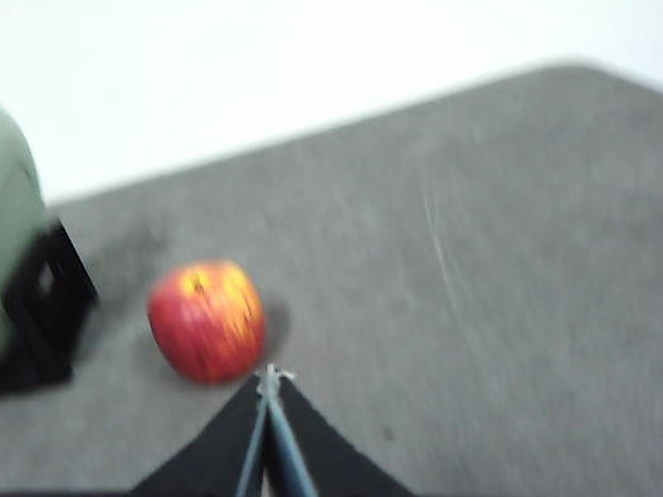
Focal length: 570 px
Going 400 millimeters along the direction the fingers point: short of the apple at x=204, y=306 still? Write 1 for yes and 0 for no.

0

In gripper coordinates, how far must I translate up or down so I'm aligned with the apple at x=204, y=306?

down: 69 millimeters

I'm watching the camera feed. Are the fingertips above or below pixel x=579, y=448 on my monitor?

above

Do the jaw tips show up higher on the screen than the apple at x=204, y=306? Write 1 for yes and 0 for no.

0

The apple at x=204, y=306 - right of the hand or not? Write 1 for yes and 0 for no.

0

